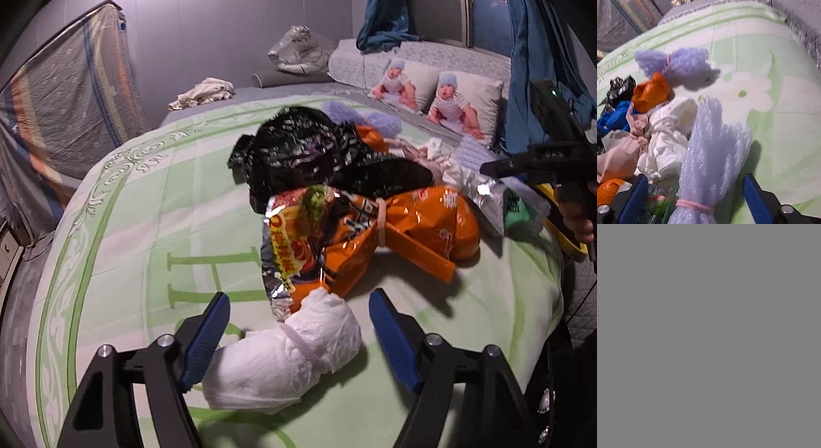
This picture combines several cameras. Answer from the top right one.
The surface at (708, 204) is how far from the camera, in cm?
About 9 centimetres
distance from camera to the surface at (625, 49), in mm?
About 512 millimetres
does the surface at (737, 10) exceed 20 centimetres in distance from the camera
Yes
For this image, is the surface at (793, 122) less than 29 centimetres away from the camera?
Yes
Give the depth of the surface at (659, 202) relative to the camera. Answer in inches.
About 4 inches
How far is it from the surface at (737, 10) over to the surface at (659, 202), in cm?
About 44 centimetres
